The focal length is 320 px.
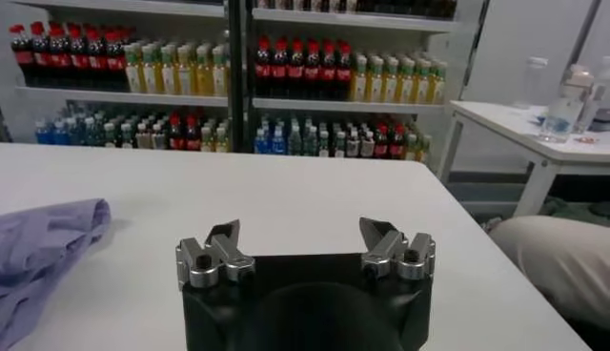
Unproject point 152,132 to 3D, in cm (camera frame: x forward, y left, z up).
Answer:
(144.1, 71.7, 21.6)

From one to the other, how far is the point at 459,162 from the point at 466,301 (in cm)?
215.4

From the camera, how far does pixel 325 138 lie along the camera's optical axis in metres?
1.499

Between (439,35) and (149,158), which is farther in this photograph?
(439,35)

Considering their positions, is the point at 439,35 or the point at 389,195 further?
the point at 439,35

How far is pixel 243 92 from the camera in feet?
4.278

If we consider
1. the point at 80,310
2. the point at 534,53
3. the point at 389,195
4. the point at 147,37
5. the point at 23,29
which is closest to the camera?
the point at 80,310

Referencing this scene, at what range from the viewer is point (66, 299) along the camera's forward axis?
31.6 centimetres

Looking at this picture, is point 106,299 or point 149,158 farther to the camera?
point 149,158

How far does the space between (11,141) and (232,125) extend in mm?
985

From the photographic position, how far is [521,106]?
4.197 feet

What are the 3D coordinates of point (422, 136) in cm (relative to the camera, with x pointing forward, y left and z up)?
(153.3, -55.5, 20.6)

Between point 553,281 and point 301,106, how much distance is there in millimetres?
1070

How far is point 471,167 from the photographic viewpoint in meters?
2.305

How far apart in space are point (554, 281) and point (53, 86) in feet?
6.222

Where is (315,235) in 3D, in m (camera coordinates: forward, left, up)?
(0.439, -0.010, -0.077)

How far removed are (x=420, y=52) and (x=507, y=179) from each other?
4.364 feet

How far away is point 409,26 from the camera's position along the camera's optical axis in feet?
4.358

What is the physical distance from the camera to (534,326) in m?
0.323

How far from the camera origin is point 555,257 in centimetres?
74.5

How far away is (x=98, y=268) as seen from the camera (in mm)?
356

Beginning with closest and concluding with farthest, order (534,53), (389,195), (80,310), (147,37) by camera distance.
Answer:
(80,310) → (389,195) → (147,37) → (534,53)

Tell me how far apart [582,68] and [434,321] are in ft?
2.893
